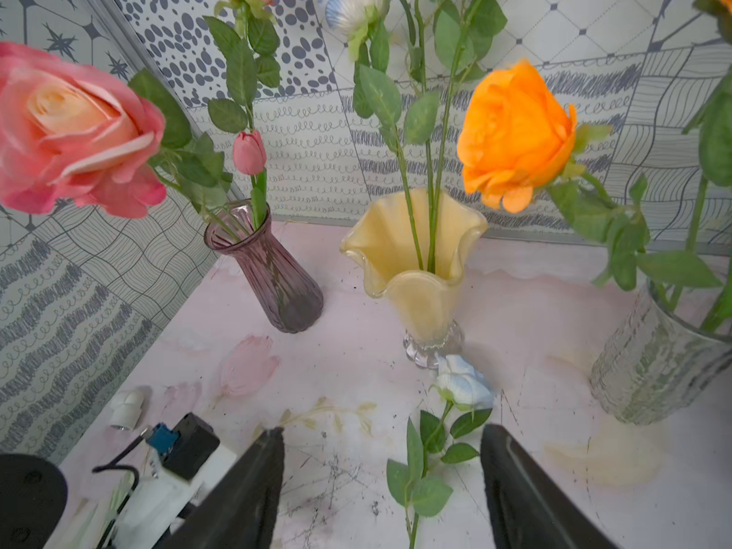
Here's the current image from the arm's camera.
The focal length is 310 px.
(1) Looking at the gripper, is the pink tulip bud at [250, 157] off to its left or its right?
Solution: Left, I think.
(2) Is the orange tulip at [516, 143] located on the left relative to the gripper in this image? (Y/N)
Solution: N
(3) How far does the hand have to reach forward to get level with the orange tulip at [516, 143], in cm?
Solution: Around 10.3 cm forward.
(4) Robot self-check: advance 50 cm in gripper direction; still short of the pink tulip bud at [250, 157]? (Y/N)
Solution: N
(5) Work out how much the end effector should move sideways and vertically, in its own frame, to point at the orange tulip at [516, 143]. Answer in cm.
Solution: The in-plane displacement from the gripper axis to the orange tulip at [516, 143] amounts to 6.8 cm right and 7.1 cm up.
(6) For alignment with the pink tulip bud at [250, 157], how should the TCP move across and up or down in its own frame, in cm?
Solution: Move the gripper 14.7 cm left and 3.8 cm up.
